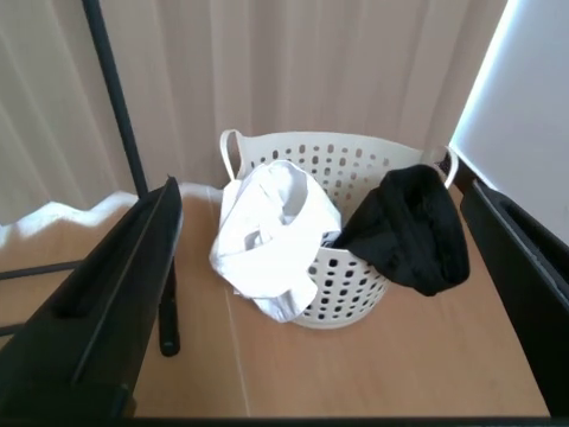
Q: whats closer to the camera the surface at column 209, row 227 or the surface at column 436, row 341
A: Of the surface at column 209, row 227 and the surface at column 436, row 341, the shallower in depth is the surface at column 436, row 341.
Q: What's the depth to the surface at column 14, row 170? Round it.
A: The surface at column 14, row 170 sits 102 centimeters from the camera.
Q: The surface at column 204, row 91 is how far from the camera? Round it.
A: The camera is separated from the surface at column 204, row 91 by 101 centimeters.
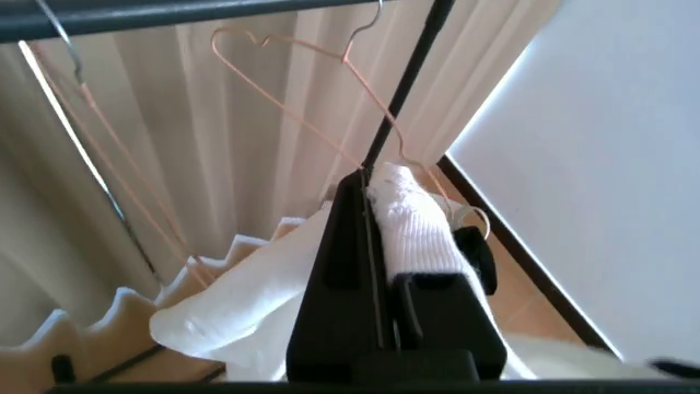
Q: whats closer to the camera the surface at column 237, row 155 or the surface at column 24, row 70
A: Of the surface at column 237, row 155 and the surface at column 24, row 70, the shallower in depth is the surface at column 24, row 70.
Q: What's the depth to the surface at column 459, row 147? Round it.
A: The surface at column 459, row 147 sits 184 centimeters from the camera.
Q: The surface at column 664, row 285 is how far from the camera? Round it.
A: The camera is separated from the surface at column 664, row 285 by 122 centimeters.
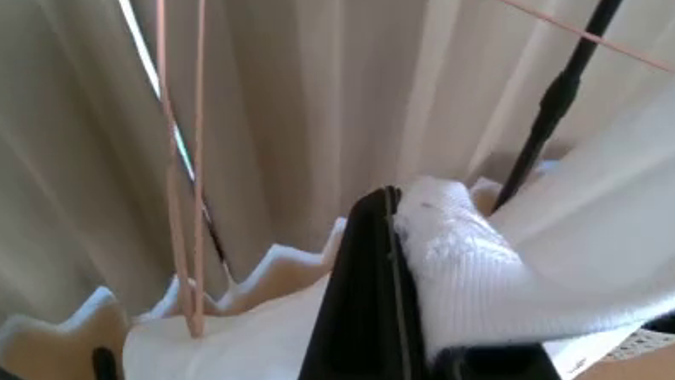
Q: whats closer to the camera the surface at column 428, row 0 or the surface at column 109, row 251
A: Of the surface at column 428, row 0 and the surface at column 109, row 251, the shallower in depth is the surface at column 428, row 0.
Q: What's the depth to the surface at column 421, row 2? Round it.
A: The surface at column 421, row 2 sits 88 centimeters from the camera.
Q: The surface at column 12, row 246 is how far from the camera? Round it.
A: The camera is separated from the surface at column 12, row 246 by 105 centimeters.
